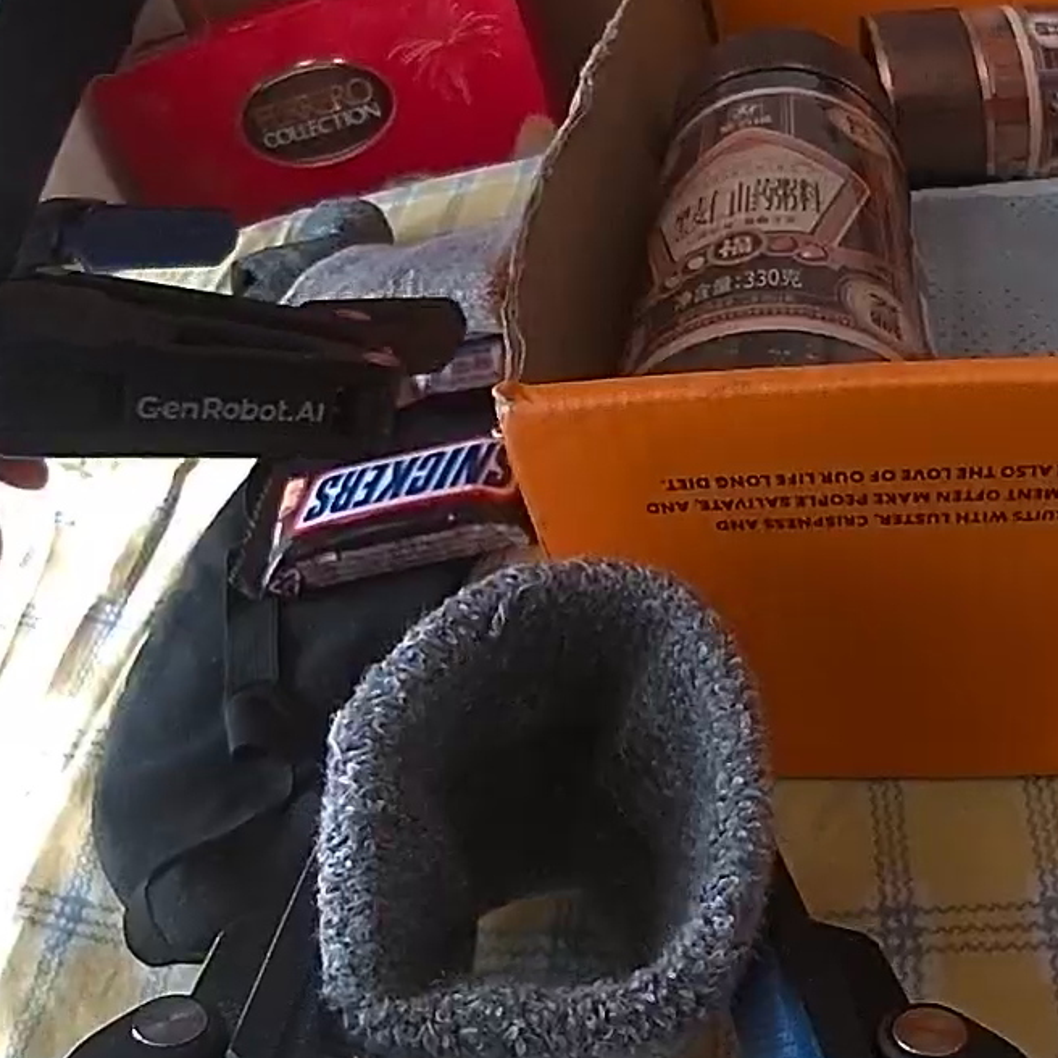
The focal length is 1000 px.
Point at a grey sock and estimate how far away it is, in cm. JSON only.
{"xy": [566, 728], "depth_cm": 11.6}
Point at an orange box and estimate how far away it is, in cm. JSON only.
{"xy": [960, 566], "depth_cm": 12.7}
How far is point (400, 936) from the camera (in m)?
0.093
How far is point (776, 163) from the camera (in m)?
0.184
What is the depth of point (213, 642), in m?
0.238
